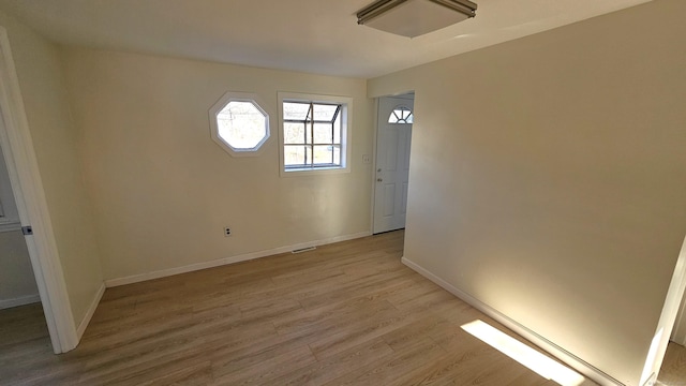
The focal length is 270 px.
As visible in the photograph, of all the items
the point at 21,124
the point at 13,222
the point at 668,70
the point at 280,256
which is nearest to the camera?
the point at 668,70

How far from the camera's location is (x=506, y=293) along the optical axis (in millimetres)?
2342

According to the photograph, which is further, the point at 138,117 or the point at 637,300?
the point at 138,117

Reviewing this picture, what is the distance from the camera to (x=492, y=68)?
227cm

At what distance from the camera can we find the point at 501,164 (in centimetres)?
229

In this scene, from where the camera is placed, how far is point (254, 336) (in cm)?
220

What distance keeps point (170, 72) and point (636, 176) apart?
3774 millimetres

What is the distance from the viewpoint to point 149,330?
2229 millimetres

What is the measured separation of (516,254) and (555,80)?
4.35ft

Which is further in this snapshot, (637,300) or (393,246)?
(393,246)

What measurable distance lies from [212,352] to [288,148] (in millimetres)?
2444

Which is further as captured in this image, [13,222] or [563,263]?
[13,222]

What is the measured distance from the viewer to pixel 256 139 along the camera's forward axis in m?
3.41

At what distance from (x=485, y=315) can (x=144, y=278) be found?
137 inches

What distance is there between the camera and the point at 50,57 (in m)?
2.18

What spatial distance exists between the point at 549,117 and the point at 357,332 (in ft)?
7.12

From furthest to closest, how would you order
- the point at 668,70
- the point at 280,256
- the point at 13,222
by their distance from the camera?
the point at 280,256, the point at 13,222, the point at 668,70

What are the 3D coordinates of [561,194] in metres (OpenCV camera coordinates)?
(1.53, 0.01, 1.93)

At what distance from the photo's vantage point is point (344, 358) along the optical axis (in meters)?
1.99

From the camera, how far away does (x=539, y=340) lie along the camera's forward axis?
212 centimetres

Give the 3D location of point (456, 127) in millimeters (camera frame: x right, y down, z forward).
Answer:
(1085, -633, 2635)

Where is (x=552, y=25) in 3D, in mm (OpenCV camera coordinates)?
(1385, -1109, 1814)

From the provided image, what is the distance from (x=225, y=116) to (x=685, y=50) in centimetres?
359
